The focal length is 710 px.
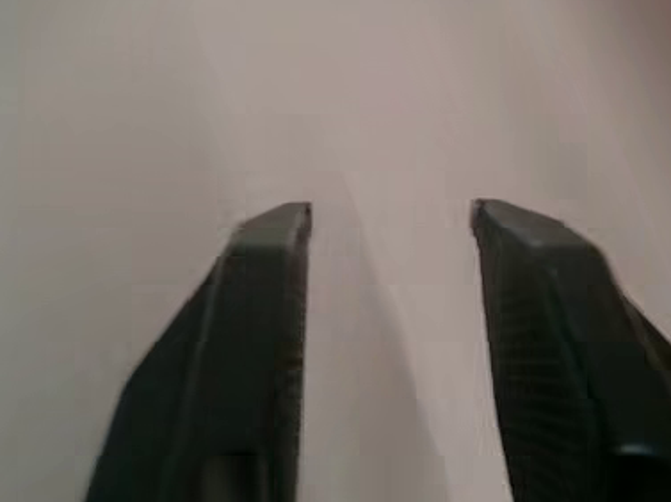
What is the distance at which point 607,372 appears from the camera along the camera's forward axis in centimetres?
6.1

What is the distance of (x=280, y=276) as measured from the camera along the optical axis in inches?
2.85

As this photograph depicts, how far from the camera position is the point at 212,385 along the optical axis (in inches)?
2.46

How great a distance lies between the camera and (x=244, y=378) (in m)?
0.063

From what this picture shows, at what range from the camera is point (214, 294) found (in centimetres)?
7.1

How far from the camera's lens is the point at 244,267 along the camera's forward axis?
0.074 metres

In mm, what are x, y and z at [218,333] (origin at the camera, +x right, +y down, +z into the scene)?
(-11, 8, 67)

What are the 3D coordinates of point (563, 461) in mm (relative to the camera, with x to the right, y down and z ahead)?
(21, 19, 65)

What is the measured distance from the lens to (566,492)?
0.212 ft

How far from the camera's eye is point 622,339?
6.3cm

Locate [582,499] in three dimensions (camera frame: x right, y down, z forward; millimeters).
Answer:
(21, 21, 61)

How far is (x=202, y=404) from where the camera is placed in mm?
61
